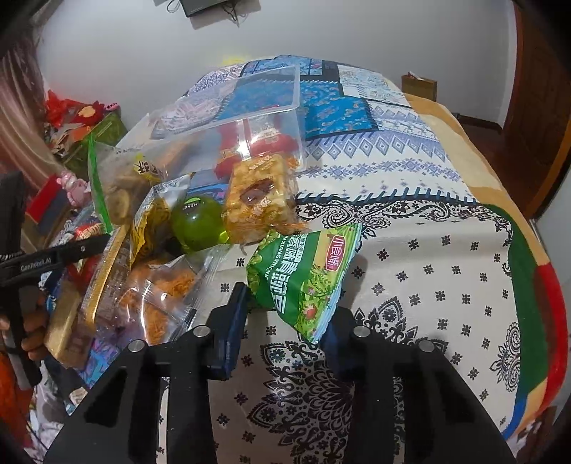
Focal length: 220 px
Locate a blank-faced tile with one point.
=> not in view
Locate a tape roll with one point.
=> no tape roll in this image
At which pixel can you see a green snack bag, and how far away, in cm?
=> (303, 278), 9.8 cm
